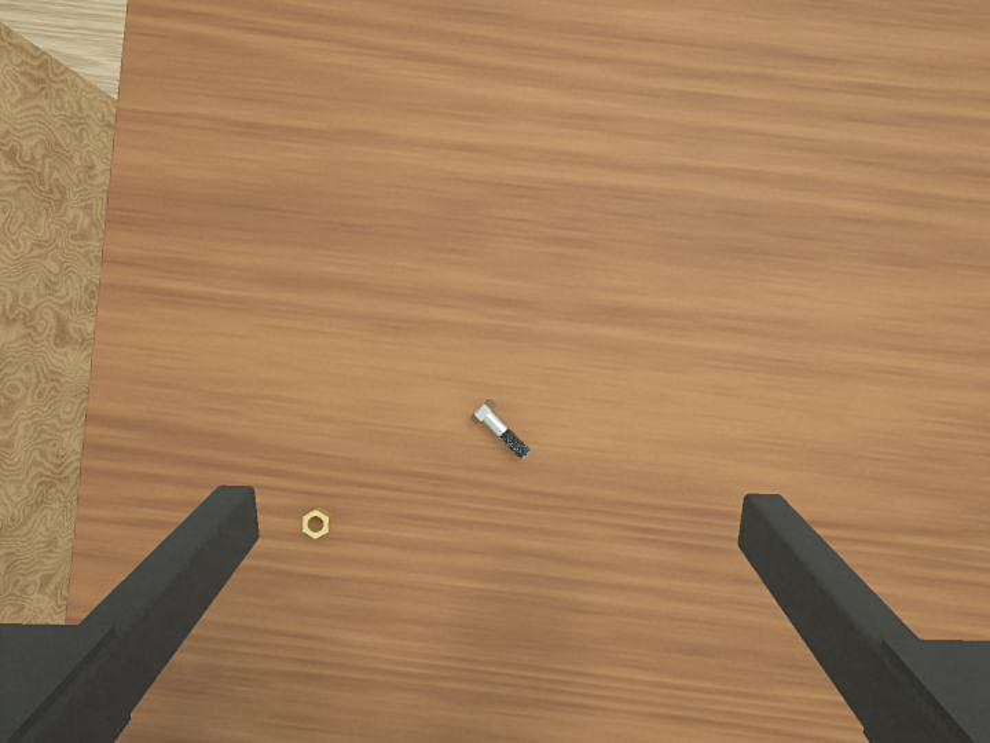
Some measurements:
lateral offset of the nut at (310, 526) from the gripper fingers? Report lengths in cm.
7.3 cm to the left.
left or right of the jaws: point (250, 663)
Left.
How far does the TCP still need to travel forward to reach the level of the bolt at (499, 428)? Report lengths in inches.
About 3.9 in.
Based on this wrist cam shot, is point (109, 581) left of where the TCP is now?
Yes.
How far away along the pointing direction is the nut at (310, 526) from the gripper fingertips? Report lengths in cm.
About 9.4 cm.
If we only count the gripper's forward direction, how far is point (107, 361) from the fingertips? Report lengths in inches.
About 4.5 in.
